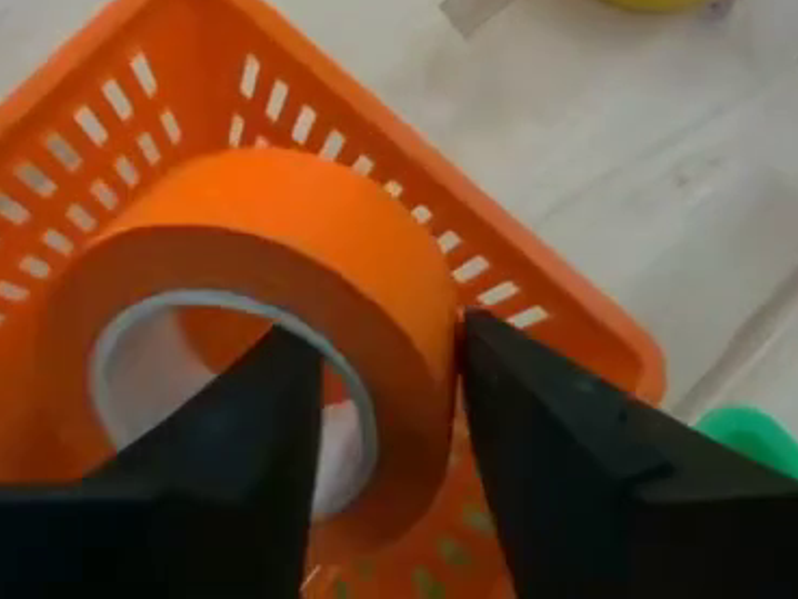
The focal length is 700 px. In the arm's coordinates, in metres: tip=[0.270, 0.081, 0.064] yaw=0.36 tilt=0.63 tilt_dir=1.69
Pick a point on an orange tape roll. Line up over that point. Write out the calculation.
Orange tape roll: pixel (282, 232)
Spot straight below the gripper: (395, 341)
Error right in the image: about -0.020 m
Error up in the image: about 0.011 m
Image right, in the arm's axes = (cos(yaw), sin(yaw)) = (cos(0.36), sin(0.36)) = (0.936, 0.352)
Image up, in the arm's axes = (-sin(yaw), cos(yaw)) = (-0.352, 0.936)
Move = error right * image right + error up * image up = -0.020 * (0.936, 0.352) + 0.011 * (-0.352, 0.936) = (-0.023, 0.003) m
Target = tip + move = (0.270, 0.081) + (-0.023, 0.003) = (0.247, 0.084) m
Length of the move = sqrt((-0.023)^2 + 0.003^2) = 0.023 m
Already lined up (within 0.02 m)? 0.023 >= 0.02, so no
